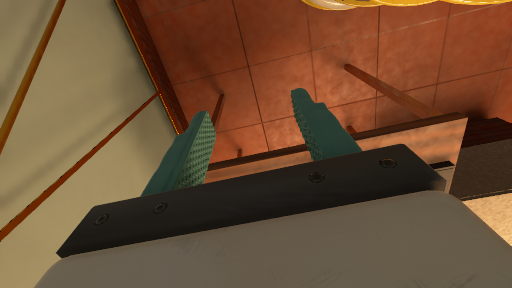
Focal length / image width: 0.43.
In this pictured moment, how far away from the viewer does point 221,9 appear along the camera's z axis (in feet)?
3.787

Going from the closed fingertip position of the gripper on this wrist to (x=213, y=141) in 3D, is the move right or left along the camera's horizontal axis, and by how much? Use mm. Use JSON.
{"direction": "left", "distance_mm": 30}

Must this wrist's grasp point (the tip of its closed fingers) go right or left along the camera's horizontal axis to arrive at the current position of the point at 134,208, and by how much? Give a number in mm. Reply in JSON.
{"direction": "left", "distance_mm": 37}

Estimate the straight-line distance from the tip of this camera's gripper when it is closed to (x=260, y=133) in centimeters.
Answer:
133.4

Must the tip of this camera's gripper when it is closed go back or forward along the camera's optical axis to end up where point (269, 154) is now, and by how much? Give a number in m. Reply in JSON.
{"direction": "forward", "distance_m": 0.487}

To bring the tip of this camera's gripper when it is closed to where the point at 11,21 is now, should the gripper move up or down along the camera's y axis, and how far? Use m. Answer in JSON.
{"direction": "up", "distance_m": 0.288}

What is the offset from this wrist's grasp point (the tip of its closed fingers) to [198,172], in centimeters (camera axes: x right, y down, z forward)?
(-3.0, 4.1, -5.0)

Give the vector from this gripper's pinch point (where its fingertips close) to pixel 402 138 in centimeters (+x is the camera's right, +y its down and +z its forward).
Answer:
(40.8, 0.9, 44.7)

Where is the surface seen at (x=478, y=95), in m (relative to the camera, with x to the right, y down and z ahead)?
(1.379, -0.301, 1.417)

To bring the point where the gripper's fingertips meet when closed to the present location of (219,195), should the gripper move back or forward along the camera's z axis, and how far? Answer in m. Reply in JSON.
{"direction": "back", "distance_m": 0.112}

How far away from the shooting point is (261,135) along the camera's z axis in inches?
60.02

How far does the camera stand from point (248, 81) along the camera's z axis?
4.399 ft

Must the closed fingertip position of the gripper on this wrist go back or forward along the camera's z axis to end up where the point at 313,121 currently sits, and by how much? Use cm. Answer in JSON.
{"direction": "back", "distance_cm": 6.1}

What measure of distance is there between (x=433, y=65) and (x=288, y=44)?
2.804 feet

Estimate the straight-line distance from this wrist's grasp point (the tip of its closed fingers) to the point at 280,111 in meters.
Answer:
1.279

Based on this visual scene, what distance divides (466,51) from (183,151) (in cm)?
176.1

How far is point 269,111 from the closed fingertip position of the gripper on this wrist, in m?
1.271

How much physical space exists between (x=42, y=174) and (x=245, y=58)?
101.3 centimetres

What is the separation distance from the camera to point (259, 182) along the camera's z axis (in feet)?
0.239

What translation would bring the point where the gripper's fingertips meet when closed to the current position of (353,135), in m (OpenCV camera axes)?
(0.282, 0.000, 0.470)
